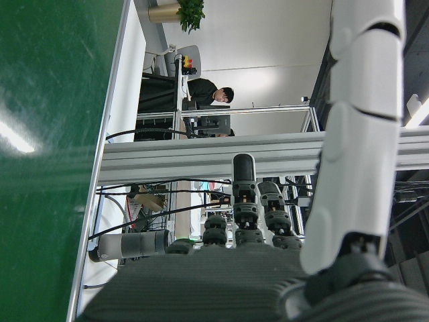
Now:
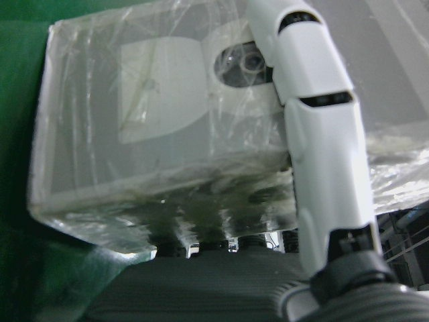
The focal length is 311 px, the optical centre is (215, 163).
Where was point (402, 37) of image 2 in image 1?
out of view
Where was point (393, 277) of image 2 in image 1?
on the gripper
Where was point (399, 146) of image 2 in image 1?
out of view
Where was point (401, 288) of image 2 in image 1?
on the gripper
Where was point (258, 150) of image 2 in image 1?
out of view
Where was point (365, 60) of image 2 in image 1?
out of view
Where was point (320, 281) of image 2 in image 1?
on the gripper
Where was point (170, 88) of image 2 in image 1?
out of view
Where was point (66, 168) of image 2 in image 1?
out of view
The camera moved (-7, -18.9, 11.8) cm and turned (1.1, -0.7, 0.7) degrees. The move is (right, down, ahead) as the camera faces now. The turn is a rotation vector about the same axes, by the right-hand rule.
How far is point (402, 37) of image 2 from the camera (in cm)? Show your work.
Match in image 1: out of view, so can't triangulate
Depth ~ 16.2 cm
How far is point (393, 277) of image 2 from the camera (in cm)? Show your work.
Match in image 1: it moves with the camera, so can't triangulate
Depth ~ 11.2 cm
